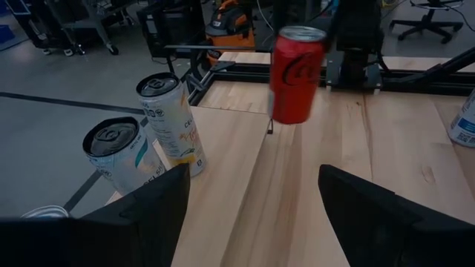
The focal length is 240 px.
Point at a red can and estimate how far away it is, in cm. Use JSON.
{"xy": [299, 50], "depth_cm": 27.5}
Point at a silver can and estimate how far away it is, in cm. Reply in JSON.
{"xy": [462, 125], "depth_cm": 40.7}
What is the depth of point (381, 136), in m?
0.462
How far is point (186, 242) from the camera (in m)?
0.301
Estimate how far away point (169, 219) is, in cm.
7.9
